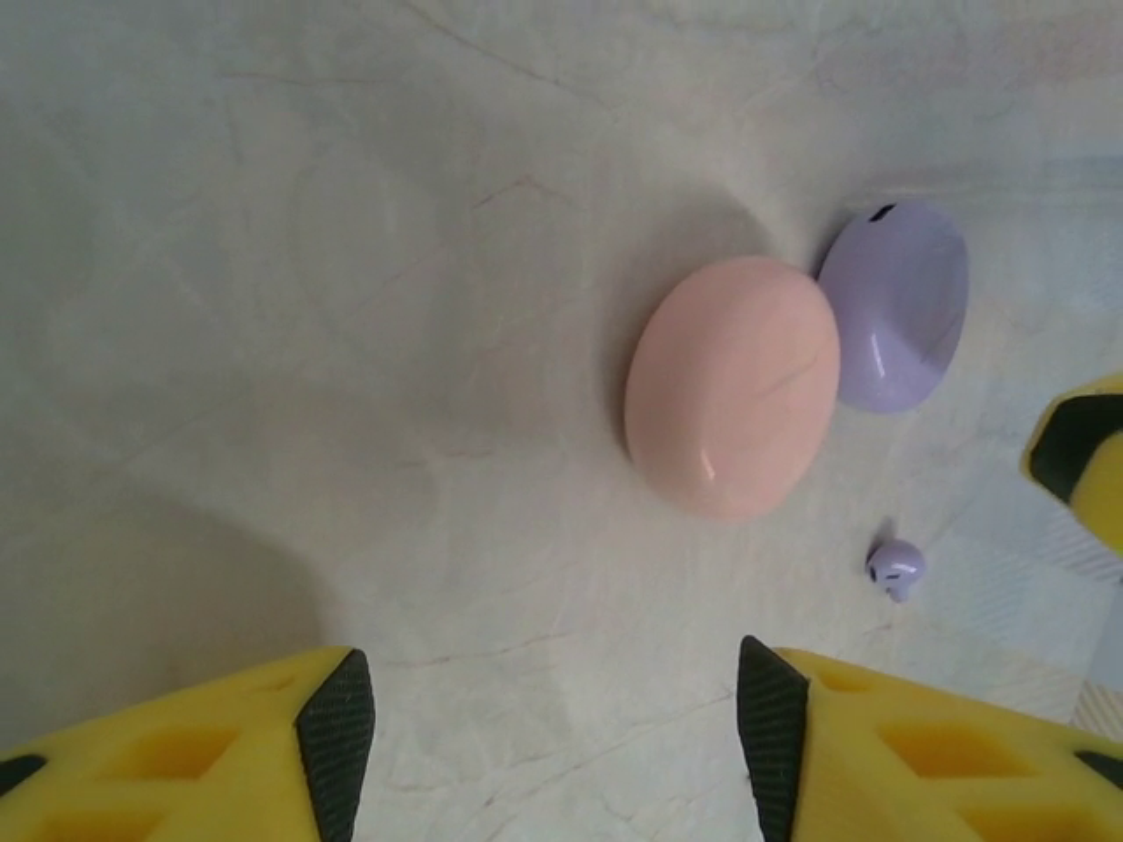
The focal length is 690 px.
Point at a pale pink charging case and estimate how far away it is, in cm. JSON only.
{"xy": [734, 367], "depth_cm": 11.3}
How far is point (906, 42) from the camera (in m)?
0.159
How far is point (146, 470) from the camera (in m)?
0.077
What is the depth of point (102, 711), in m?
0.079
